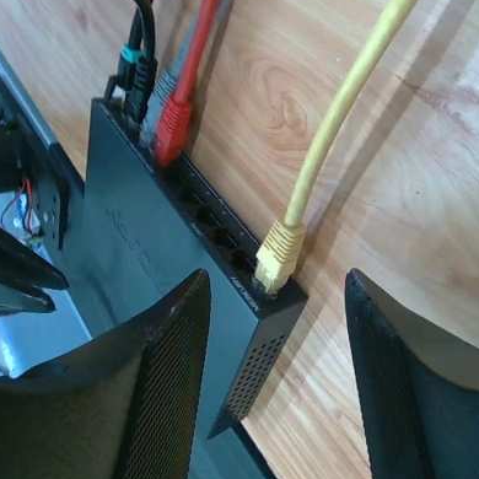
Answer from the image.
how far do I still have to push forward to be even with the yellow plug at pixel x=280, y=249 It's 2.0cm.
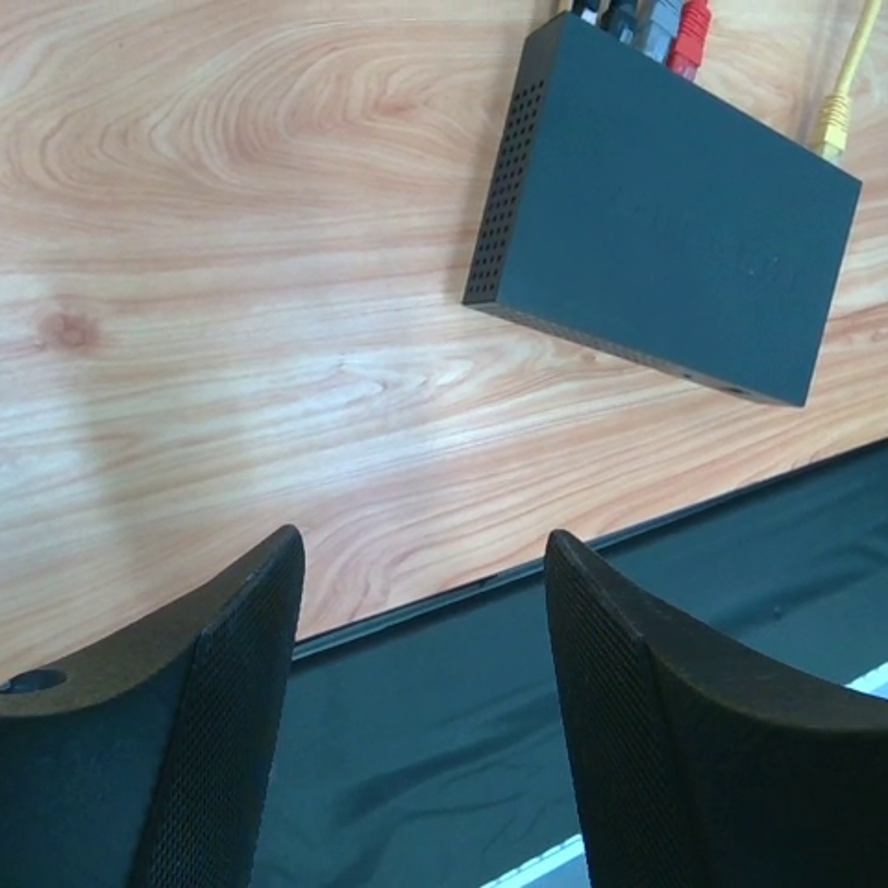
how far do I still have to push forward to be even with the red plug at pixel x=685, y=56 It's 20.2cm.
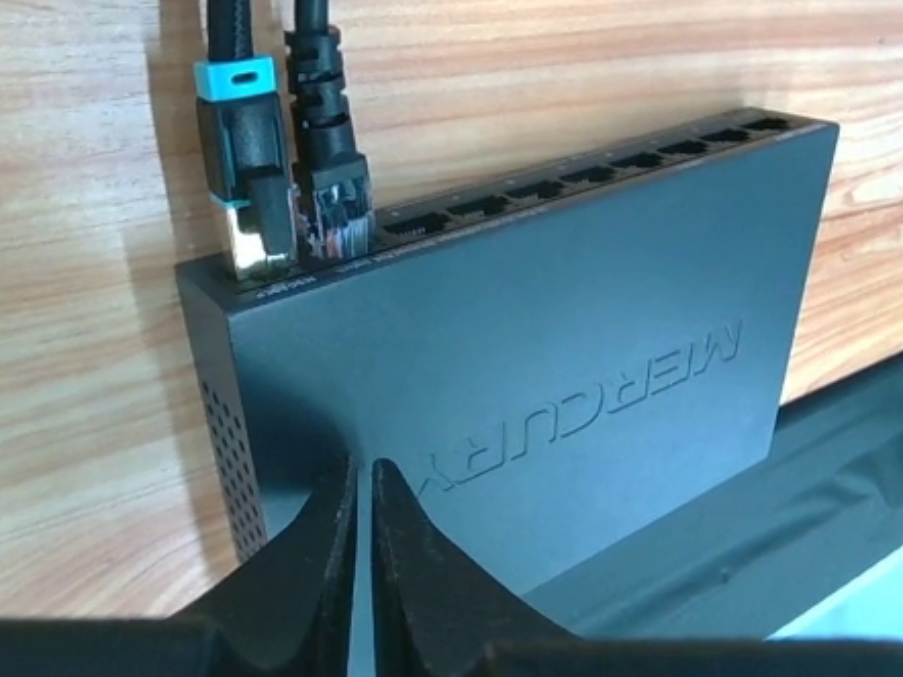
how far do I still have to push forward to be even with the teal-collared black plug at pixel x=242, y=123 It's 2.6cm.
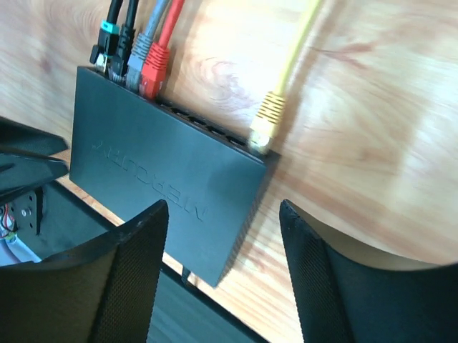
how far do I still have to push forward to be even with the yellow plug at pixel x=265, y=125 It's 3.2cm.
